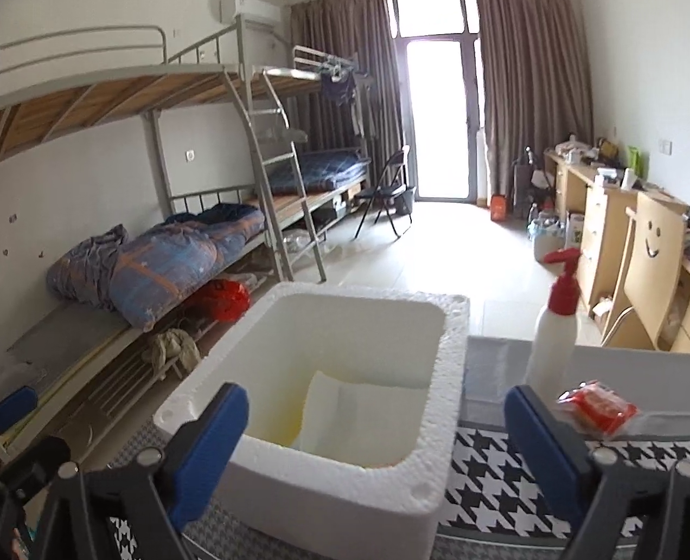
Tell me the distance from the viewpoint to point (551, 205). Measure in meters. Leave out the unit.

2.4

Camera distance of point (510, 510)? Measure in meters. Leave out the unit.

0.2

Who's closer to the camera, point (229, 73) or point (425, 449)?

point (425, 449)

